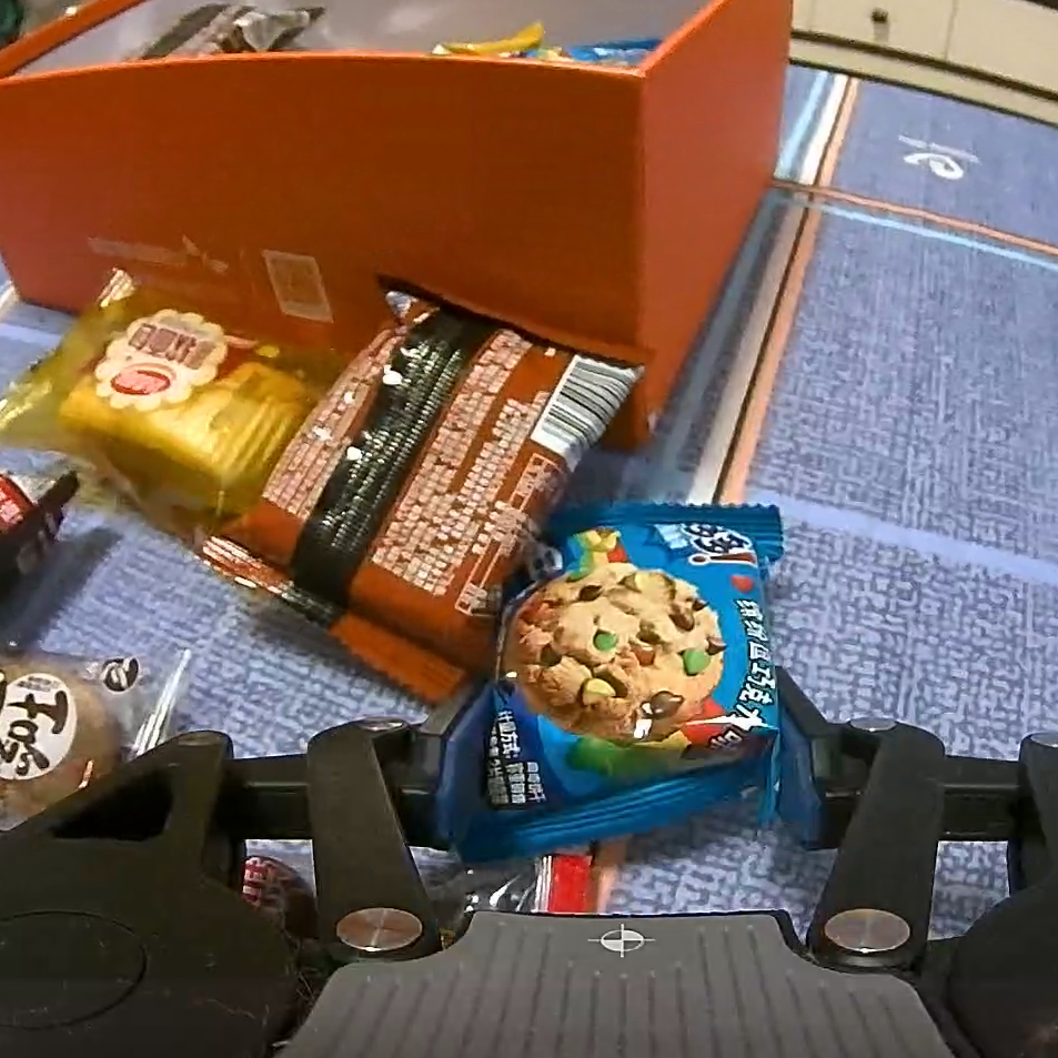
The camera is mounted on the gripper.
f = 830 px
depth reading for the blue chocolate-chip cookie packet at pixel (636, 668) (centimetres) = 12.8
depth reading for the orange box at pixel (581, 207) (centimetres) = 16.1
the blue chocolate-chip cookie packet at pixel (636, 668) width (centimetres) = 4.4
